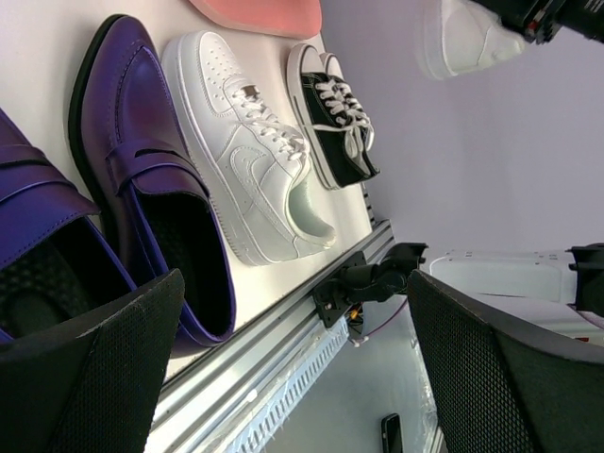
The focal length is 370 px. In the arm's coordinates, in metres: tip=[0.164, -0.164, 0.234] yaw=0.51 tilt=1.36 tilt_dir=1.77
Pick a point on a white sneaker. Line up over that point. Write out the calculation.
White sneaker: pixel (250, 158)
Going straight down, the gripper lands at: (45, 309)
Error right in the picture ≈ 0.139 m
Error up in the picture ≈ 0.168 m
Picture right, in the arm's axes = (cos(yaw), sin(yaw)) = (cos(0.51), sin(0.51)) = (0.873, 0.488)
Picture up, in the arm's axes = (-sin(yaw), cos(yaw)) = (-0.488, 0.873)
Move = error right × picture right + error up × picture up = 0.139 × (0.873, 0.488) + 0.168 × (-0.488, 0.873) = (0.039, 0.214) m
Target = tip + move = (0.164, -0.164) + (0.039, 0.214) = (0.203, 0.050) m
Distance to move = √(0.039² + 0.214²) = 0.218 m
Already lined up (within 0.02 m)? 0.218 ≥ 0.02, so no
